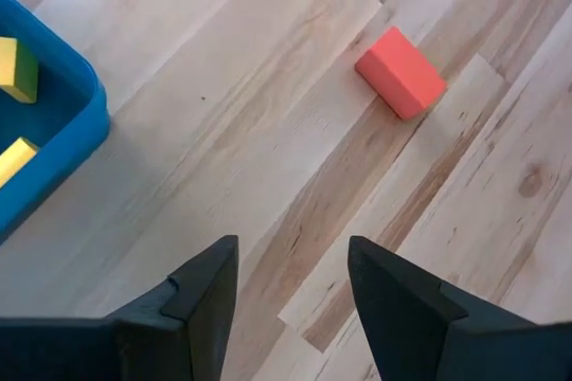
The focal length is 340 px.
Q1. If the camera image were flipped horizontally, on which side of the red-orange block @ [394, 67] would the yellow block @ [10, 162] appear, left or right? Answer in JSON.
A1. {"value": "right"}

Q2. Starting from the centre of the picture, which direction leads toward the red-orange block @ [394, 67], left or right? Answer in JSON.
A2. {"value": "right"}

